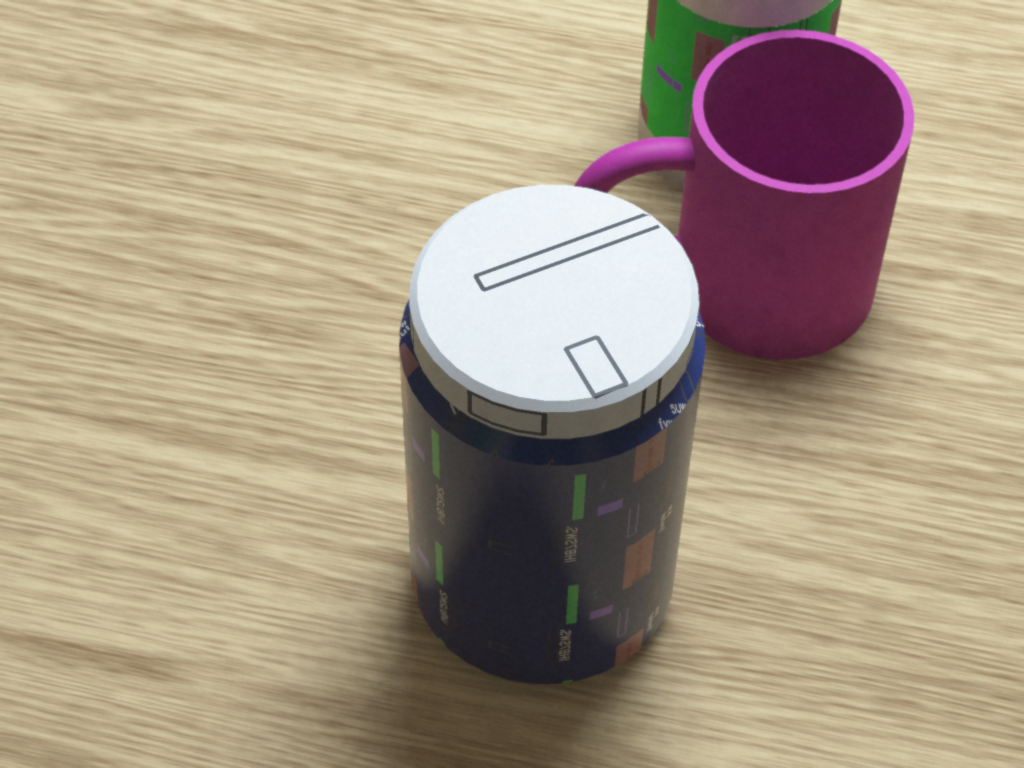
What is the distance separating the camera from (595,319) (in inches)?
20.68

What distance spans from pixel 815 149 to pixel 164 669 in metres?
0.263

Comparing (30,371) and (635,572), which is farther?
(30,371)

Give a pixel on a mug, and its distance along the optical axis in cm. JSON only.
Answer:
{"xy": [769, 232], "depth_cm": 64.1}

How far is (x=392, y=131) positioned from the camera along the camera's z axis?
0.745 meters

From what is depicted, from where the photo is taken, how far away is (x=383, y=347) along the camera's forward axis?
27.19 inches

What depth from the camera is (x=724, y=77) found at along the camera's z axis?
662 mm

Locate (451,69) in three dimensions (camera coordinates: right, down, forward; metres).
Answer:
(-0.021, -0.110, 0.763)

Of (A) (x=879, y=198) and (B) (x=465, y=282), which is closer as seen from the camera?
(B) (x=465, y=282)

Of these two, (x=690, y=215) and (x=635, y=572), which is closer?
(x=635, y=572)

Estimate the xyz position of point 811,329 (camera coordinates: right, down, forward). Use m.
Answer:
(0.093, -0.017, 0.678)

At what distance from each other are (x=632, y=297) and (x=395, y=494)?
154mm

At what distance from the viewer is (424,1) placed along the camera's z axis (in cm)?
78.2

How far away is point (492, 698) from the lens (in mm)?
618

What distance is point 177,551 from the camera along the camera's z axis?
0.645 meters

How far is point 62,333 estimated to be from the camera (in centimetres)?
69.3

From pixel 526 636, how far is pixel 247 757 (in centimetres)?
8.6

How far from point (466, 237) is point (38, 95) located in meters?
0.270
